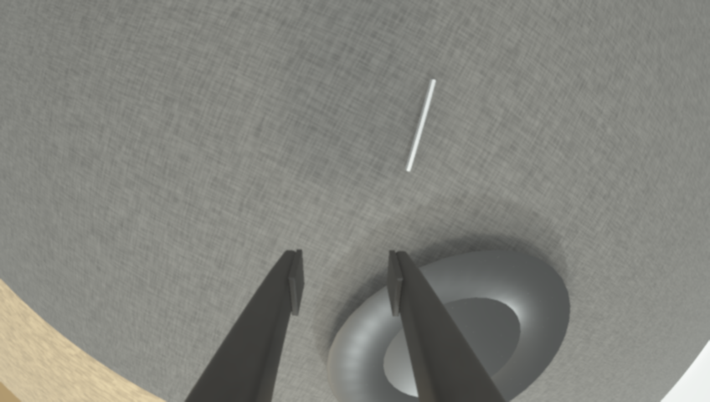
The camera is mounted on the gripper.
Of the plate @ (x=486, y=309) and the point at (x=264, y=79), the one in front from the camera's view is the point at (x=264, y=79).
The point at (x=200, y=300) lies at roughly 22.0 centimetres from the camera.
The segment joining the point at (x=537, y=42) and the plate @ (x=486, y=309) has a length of 20.6 centimetres.
